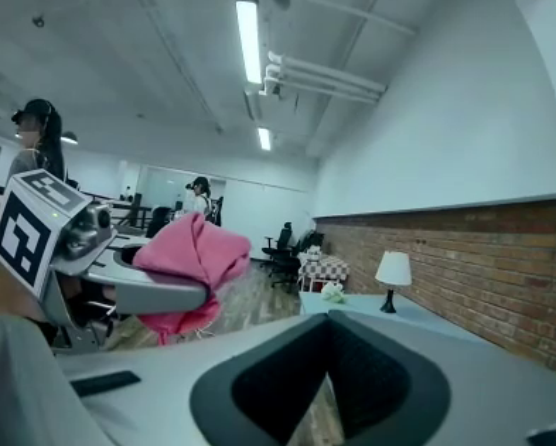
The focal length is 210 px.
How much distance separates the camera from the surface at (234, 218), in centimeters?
548.3cm
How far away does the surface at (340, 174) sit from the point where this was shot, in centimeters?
312.3cm
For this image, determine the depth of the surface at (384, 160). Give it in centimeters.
169.4cm
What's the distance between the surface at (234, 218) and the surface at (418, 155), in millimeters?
4776mm
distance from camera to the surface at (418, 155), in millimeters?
1186mm
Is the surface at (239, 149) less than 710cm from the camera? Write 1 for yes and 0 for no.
1
